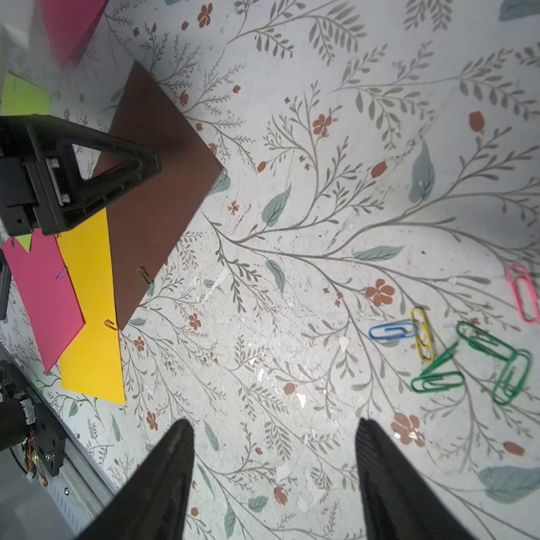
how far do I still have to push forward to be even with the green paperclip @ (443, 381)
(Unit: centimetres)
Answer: 6.0 centimetres
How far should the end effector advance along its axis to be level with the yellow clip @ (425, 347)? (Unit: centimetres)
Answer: 7.1 centimetres
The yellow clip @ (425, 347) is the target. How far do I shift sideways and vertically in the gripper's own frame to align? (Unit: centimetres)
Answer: right: 8.1 centimetres and down: 2.7 centimetres
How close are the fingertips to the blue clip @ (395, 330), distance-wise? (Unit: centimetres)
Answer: 10.8 centimetres
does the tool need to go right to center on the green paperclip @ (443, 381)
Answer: yes
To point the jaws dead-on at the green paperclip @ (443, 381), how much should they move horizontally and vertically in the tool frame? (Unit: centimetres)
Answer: right: 9.0 centimetres and down: 4.0 centimetres
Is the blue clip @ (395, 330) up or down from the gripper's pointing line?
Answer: down
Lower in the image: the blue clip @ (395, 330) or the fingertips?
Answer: the fingertips
